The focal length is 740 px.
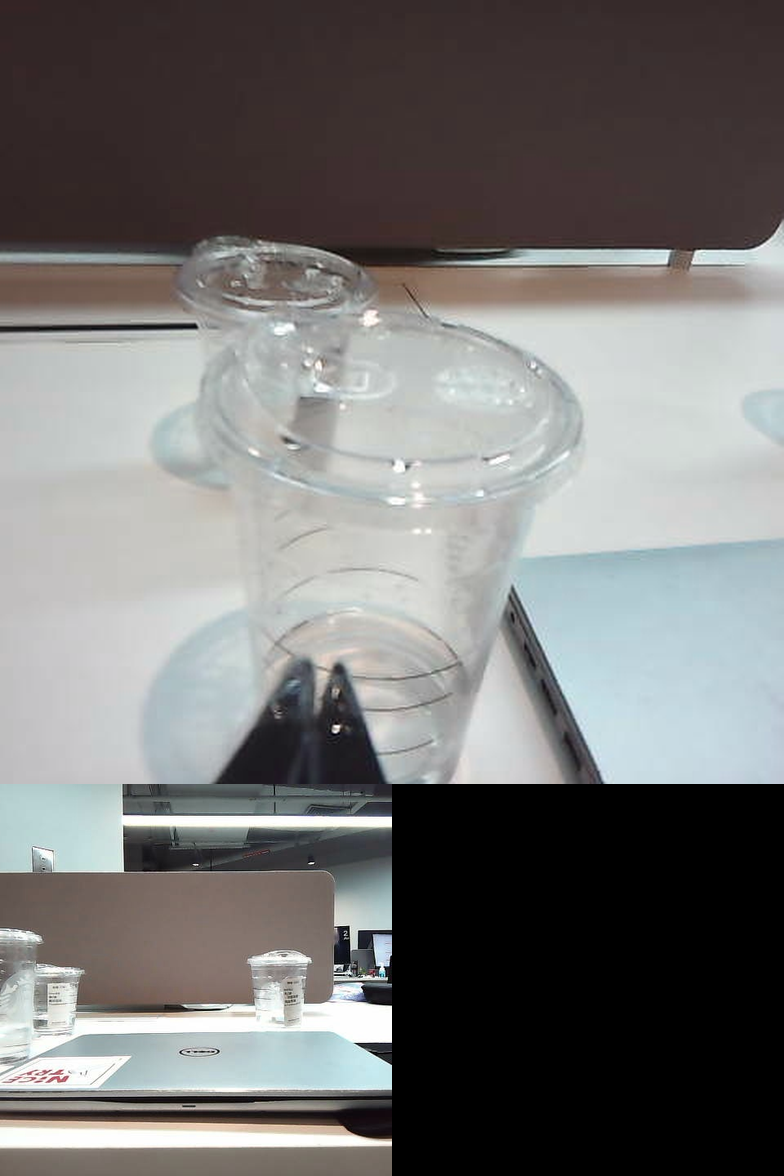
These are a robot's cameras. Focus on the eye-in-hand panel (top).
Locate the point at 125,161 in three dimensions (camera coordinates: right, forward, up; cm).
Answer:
(-20.8, 58.2, 18.1)

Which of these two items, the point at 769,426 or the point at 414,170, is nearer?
the point at 769,426

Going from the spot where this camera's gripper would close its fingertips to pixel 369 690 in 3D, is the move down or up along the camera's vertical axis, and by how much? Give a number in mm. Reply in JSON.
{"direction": "down", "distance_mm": 38}

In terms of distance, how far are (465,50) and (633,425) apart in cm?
33.4

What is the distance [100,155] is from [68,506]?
32.6 centimetres

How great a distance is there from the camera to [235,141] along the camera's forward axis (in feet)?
1.950

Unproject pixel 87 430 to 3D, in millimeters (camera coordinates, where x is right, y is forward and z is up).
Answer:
(-173, 422, -22)

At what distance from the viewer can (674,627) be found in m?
0.296

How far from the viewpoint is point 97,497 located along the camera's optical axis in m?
0.371

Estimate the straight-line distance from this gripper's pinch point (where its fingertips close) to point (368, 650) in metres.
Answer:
0.096

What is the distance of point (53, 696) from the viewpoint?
26.9 centimetres

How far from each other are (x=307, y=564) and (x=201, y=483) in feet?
0.758

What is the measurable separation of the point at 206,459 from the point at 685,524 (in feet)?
0.856

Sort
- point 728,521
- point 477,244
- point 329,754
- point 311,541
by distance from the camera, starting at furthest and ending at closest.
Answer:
point 477,244 → point 728,521 → point 311,541 → point 329,754

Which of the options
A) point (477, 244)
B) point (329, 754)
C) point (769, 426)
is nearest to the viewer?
point (329, 754)

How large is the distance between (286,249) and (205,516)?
0.140m

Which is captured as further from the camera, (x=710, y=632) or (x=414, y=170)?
(x=414, y=170)

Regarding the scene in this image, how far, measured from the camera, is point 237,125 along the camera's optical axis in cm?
58.8

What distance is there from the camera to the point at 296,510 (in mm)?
159

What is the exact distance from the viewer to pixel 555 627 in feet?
0.954

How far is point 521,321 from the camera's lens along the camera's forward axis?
0.633 metres

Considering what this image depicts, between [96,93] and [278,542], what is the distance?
49.5 cm

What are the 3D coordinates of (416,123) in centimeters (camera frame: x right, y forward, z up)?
(2.1, 62.4, 22.6)

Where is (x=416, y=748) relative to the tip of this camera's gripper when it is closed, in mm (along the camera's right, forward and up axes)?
(16, 115, -62)

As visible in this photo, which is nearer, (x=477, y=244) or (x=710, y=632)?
(x=710, y=632)

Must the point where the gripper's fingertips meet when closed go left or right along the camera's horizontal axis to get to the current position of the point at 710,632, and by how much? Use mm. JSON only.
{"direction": "right", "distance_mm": 135}

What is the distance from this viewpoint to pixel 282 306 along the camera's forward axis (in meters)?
0.327
